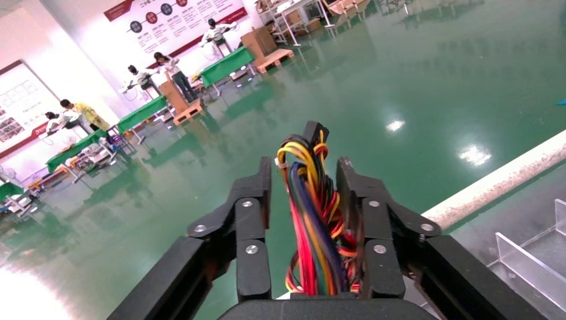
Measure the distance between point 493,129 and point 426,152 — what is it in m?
0.38

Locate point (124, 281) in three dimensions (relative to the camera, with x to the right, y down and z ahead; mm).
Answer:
(-1172, 861, 2104)

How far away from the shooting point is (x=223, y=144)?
11.573ft

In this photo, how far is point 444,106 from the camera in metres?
2.08

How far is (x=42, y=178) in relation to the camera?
18.863ft

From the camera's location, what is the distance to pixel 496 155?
1492mm

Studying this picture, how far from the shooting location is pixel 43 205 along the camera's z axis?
16.182 feet

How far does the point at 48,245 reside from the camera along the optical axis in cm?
332.3

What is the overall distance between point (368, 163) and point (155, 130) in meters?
5.05

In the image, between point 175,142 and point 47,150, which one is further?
point 47,150

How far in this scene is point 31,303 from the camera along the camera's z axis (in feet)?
7.97

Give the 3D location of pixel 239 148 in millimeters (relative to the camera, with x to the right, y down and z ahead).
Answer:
(-497, -160, 3196)

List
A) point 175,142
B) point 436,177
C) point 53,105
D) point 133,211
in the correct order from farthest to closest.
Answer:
point 53,105 > point 175,142 > point 133,211 > point 436,177

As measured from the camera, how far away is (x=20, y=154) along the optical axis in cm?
576.7

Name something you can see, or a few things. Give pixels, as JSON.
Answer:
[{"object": "black connector", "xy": [316, 130]}]

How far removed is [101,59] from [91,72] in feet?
1.18

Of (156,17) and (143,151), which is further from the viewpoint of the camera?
(156,17)

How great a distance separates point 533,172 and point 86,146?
21.043 feet
